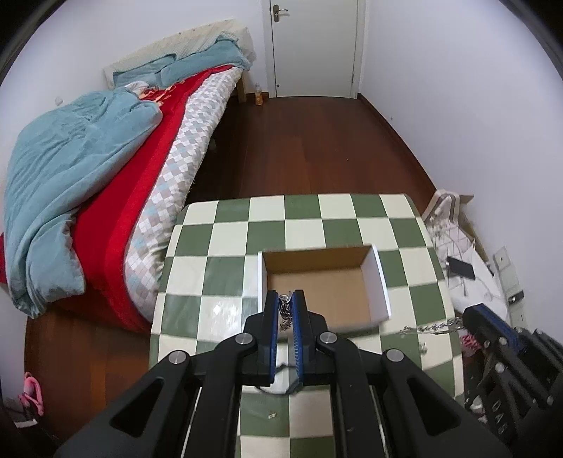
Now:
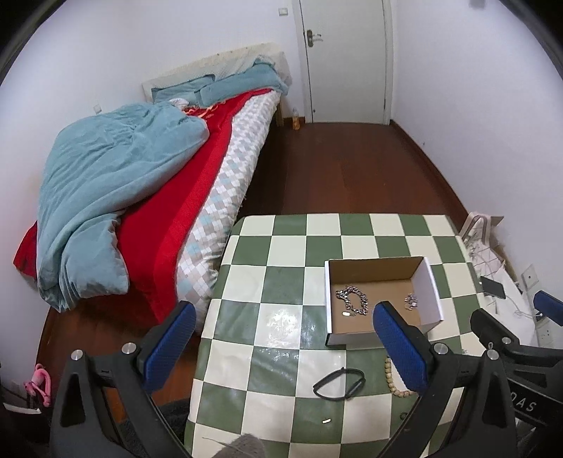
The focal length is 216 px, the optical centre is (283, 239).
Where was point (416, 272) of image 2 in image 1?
[365, 260]
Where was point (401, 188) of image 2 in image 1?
[366, 163]
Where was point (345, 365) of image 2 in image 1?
[287, 360]
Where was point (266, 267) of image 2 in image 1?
[207, 257]
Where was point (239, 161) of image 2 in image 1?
[189, 144]
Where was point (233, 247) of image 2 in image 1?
[177, 237]
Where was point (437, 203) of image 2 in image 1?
[405, 179]
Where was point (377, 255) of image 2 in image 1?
[322, 242]
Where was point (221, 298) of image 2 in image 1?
[165, 292]
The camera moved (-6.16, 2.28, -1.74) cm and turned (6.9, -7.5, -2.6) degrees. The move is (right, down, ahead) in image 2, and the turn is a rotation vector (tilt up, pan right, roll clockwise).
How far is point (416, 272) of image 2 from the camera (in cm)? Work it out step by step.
Same point in image 1: (365, 260)
Lens distortion: too large to triangulate
Estimated depth ≈ 33.6 cm
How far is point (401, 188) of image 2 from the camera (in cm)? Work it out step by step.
Same point in image 1: (366, 163)
Lens distortion: too large to triangulate
Estimated depth ≈ 120.6 cm
